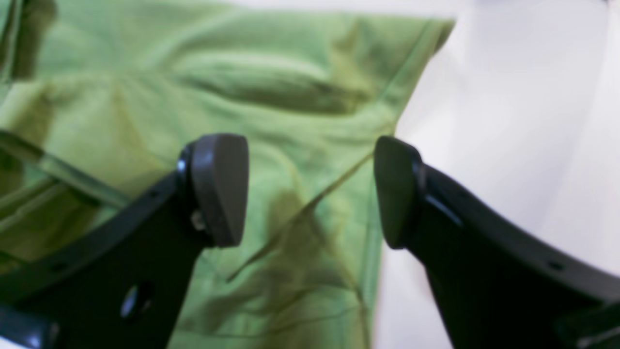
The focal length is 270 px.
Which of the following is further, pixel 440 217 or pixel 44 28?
pixel 44 28

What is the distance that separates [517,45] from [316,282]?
8.04 inches

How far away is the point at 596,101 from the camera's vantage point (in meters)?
0.19

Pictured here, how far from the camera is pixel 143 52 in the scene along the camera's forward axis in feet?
0.46

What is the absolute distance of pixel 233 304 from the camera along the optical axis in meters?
0.14

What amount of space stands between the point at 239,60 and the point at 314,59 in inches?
1.54

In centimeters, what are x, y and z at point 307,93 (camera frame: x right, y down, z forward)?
(-0.2, -4.4, 14.3)

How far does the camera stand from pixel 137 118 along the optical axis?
0.443 feet

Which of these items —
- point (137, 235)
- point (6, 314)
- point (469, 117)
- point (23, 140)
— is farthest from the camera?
point (469, 117)

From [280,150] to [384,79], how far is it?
73 mm

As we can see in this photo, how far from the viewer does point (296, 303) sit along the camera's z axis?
5.57 inches

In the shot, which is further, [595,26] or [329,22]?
[595,26]

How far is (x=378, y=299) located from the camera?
0.495 ft

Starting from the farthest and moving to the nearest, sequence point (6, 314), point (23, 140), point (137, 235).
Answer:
point (23, 140)
point (137, 235)
point (6, 314)

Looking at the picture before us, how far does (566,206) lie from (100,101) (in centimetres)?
28.5

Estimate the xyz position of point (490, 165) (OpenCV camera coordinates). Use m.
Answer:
(0.114, -0.006, 0.168)

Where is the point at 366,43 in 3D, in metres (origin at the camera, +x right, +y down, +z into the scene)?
(0.030, -0.072, 0.145)

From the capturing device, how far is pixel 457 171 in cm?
16.4

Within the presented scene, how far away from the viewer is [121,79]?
136mm

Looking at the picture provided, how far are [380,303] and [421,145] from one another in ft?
0.31

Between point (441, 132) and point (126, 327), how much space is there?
0.564 feet

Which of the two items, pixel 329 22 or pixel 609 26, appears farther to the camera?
pixel 609 26

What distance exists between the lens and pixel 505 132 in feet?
0.56
